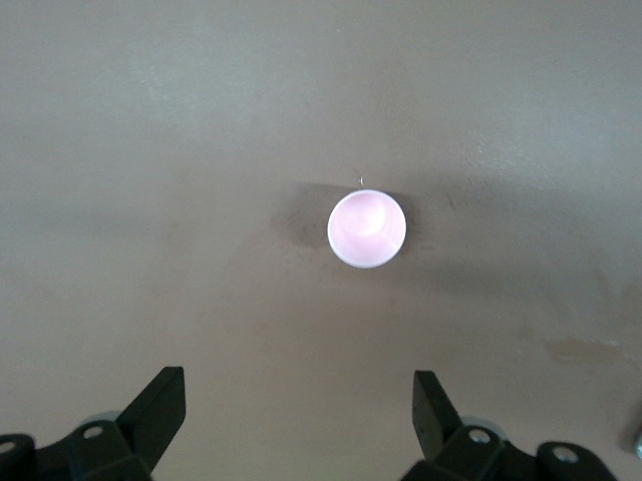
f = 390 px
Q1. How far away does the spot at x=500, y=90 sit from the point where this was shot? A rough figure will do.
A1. 42 cm, roughly.

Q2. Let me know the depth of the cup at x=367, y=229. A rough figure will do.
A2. Around 43 cm.

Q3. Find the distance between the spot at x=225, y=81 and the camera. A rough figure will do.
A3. Somewhere near 43 cm.

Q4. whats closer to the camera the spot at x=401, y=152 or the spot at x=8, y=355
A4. The spot at x=401, y=152 is closer.

